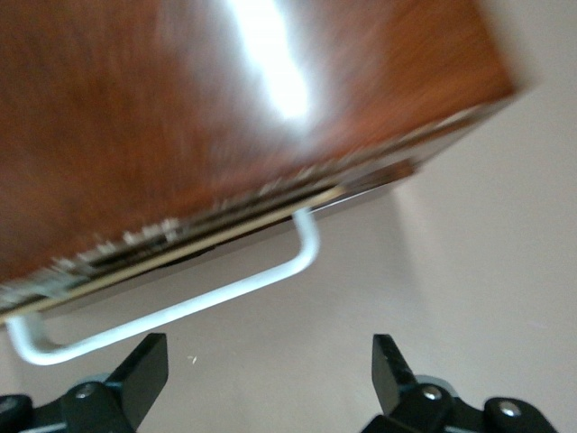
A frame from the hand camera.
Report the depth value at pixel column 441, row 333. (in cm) Around 31.9 cm.
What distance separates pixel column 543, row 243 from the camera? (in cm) Around 32.4 cm.
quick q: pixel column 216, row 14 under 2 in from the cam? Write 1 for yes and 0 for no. 0
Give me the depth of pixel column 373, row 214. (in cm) Around 33.2 cm.
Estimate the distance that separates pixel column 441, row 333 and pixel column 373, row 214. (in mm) Around 125 mm.
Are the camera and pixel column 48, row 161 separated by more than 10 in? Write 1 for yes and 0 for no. 0
